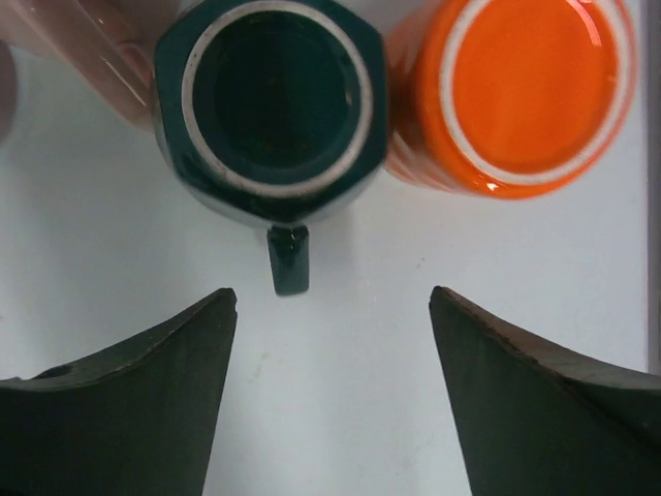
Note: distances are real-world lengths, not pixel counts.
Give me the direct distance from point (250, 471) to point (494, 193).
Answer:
about 9.0 in
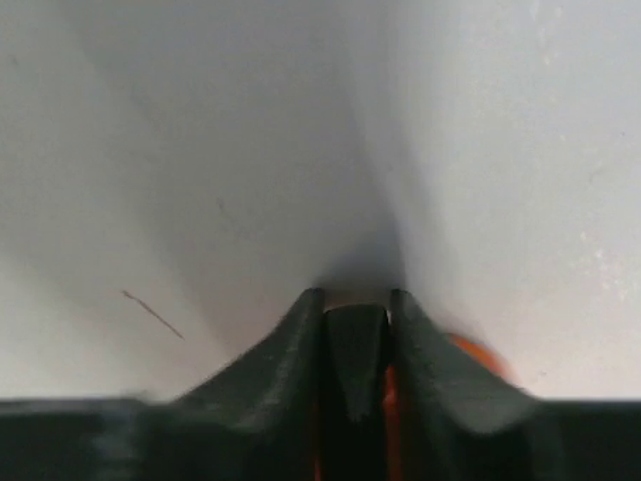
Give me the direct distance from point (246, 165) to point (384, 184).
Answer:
about 1.2 in
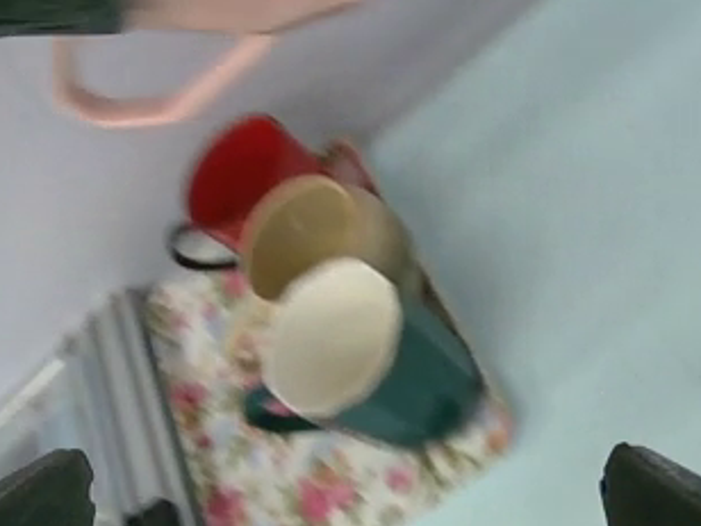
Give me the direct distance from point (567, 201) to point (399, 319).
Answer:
about 6.6 in
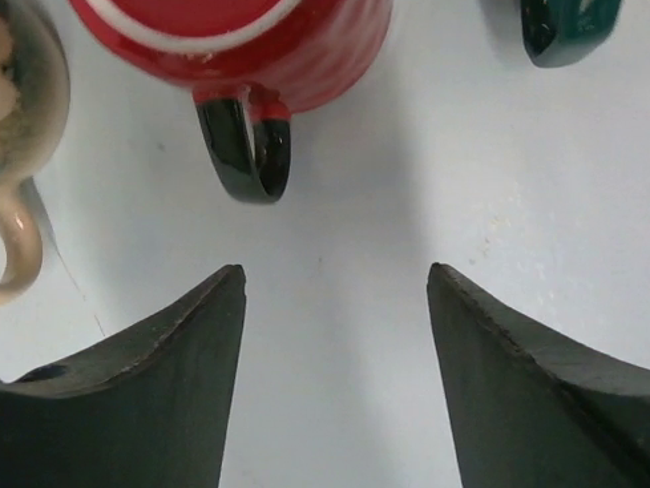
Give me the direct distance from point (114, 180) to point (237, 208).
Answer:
about 2.2 in
